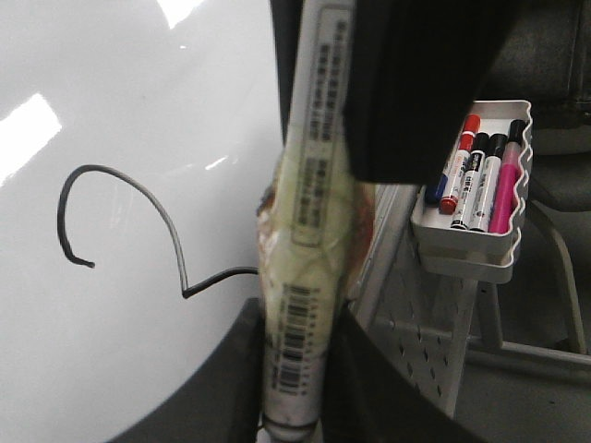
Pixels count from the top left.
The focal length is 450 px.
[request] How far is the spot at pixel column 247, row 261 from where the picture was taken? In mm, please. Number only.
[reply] 189
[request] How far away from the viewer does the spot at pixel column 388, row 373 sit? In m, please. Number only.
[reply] 0.081
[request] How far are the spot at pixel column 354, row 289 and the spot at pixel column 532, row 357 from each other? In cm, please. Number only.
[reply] 98.1
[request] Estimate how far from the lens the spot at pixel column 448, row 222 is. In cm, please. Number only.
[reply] 43.6
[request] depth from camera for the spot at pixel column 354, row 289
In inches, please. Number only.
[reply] 8.3
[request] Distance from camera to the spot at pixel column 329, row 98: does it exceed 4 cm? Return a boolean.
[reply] True
